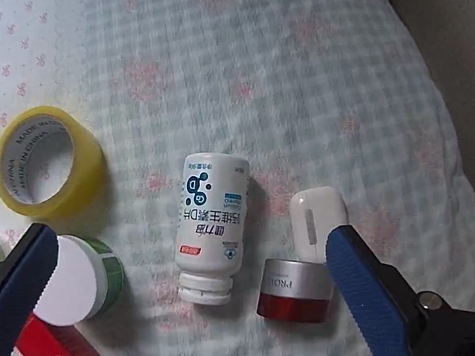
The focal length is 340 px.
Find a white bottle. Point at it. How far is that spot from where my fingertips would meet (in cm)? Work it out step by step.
Where the fingertips would meet: at (192, 228), depth: about 12.9 cm
White bottle: at (211, 227), depth: about 21.9 cm
Ahead = object depth - fingertip depth = 21.9 - 12.9 = 9.0 cm
Right of the fingertips: about 1.3 cm
Down from the fingertips: about 2.5 cm
Straight-line distance = sqrt(ahead^2 + right^2 + down^2) = sqrt(9.0^2 + 1.3^2 + 2.5^2) = 9.4 cm
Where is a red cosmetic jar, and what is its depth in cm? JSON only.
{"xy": [293, 289], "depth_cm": 19.7}
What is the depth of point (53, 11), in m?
0.357
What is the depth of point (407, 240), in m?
0.227
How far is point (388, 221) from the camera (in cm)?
23.5
